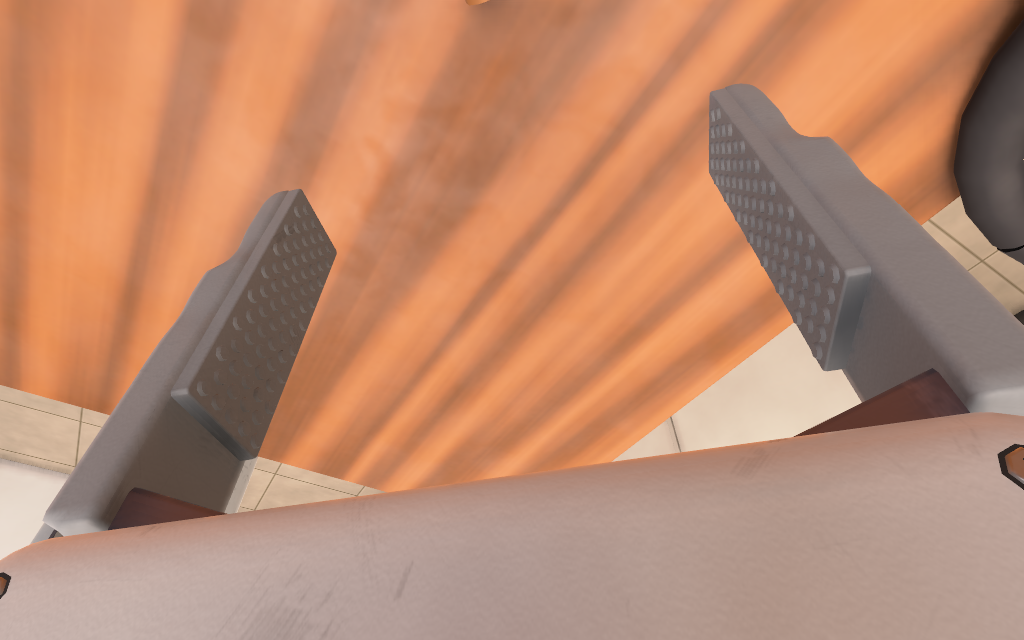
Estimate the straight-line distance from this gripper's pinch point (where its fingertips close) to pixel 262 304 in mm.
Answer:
67

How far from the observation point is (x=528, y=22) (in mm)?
209

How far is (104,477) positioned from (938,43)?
11.83 inches

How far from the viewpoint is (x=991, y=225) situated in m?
0.25

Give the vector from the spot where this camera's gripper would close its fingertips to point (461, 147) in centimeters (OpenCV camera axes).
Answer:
(-2.1, -4.2, 10.2)

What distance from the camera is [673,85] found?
22.6 centimetres

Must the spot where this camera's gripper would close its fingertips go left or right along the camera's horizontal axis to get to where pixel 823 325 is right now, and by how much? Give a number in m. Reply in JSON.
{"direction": "right", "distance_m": 0.052}

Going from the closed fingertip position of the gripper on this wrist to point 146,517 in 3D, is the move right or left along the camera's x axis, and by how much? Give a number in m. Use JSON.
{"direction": "left", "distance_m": 0.050}

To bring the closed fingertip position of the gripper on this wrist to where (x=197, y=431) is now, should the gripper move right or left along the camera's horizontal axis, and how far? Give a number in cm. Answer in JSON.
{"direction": "left", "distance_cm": 5.4}

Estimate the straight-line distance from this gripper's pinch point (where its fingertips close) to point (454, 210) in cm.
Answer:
12.8

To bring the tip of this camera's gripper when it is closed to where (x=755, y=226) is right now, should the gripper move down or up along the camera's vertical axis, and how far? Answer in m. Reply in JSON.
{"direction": "down", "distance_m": 0.018}

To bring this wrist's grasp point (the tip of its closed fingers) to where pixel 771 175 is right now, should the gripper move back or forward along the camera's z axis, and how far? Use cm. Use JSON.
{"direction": "back", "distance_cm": 4.5}

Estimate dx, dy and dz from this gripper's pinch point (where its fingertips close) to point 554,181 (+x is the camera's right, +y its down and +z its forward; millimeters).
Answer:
(22, -29, 114)

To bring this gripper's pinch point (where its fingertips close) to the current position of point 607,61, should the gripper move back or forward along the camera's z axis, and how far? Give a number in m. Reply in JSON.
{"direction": "forward", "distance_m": 0.078}

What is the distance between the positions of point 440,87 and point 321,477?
7.003 ft

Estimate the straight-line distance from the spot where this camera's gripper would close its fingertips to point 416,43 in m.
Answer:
0.11

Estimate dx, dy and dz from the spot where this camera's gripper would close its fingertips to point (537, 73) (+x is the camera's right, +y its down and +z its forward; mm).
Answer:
(13, -65, 80)

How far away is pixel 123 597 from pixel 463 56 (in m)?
0.21

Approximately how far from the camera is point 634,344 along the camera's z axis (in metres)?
0.33

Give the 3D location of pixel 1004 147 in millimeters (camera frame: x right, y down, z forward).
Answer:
(206, -72, 225)
